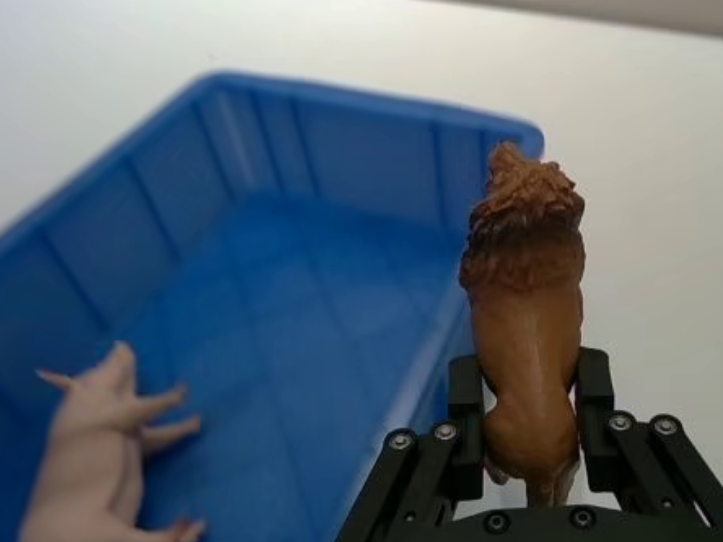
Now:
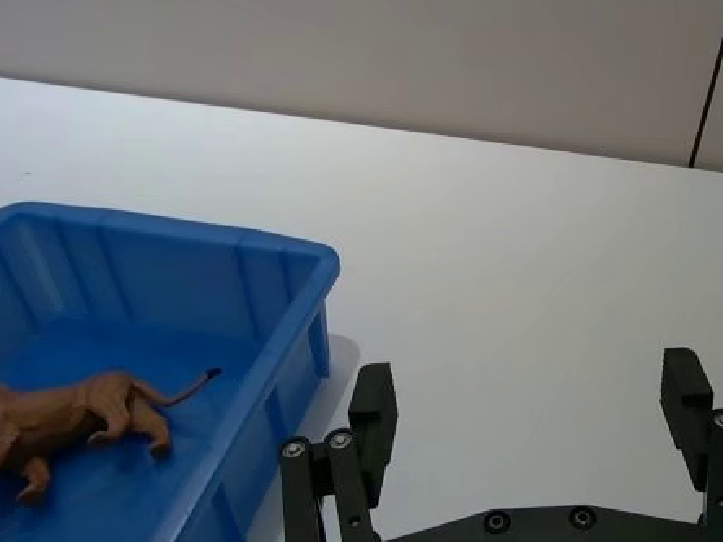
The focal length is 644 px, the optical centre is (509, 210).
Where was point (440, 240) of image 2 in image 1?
[628, 131]
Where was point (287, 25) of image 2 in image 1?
out of view
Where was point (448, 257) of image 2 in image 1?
[638, 151]
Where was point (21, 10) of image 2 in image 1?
out of view
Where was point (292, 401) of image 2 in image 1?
hidden
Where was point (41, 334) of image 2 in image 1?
[237, 207]
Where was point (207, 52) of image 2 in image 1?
out of view
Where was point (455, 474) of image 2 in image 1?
[667, 381]
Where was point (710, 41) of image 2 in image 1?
out of view
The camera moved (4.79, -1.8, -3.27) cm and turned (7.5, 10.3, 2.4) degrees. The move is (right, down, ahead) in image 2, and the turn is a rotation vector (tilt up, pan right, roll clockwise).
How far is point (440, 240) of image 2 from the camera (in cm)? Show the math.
Same point in image 1: (628, 131)
Lens distortion: small
Corrected for the turn = (628, 131) rotated by (-7.5, -10.3, -2.4) degrees = (509, 214)
Parallax in x = 509 - 440 = 69 px
Pixels from centre = 509 - 509 = 0 px
Depth = (focal length · move right - pixels from centre · move ahead) / parallax = (644 · 4.79 - 0 · (-3.27)) / 69 = (3084.76 - 0) / 69 = 3084.76 / 69 = 44.7 cm
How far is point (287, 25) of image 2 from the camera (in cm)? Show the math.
Same point in image 1: out of view, so can't triangulate
Depth by eye ≈ 54.5 cm
